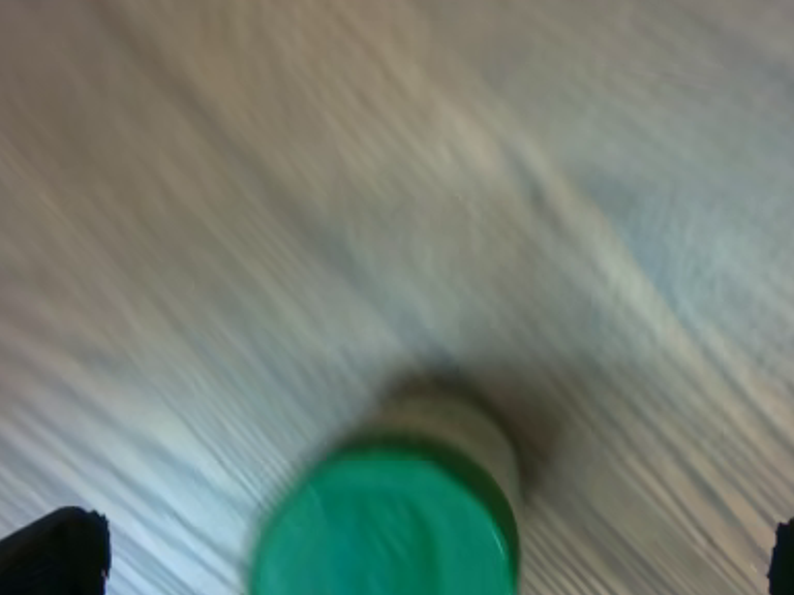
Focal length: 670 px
**how far ahead along the gripper direction is the green-lidded jar
Give it in cm. Use a full sentence.**
The approach-axis offset between the TCP and the green-lidded jar is 3.7 centimetres.

**Is the green-lidded jar higher or lower than the gripper's aim point in the wrist camera, and by what distance? Give it in cm. Use a full sentence.**
The TCP, moving up or down in the tool frame to center on the green-lidded jar, needs to go 4.7 centimetres down.

**Would a move to the left bring the gripper in line with the green-lidded jar? Write 1 for yes and 0 for no.**
1

